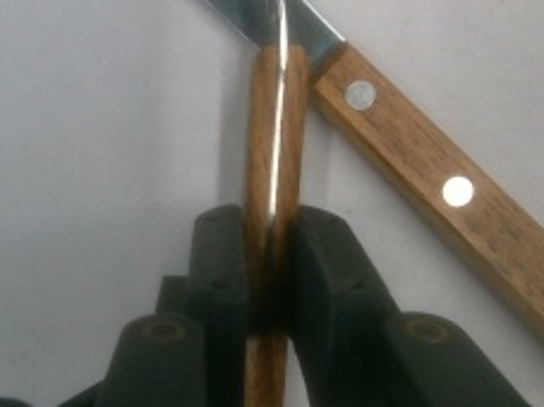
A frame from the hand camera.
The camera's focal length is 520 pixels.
camera-to-pixel (180, 75) distance: 11.0 centimeters
farther of pixel (281, 302) and pixel (526, 324): pixel (526, 324)
distance from camera to pixel (437, 154): 10.8 centimeters
distance camera to pixel (130, 10): 10.7 centimeters
distance camera to pixel (68, 15): 10.5 centimeters
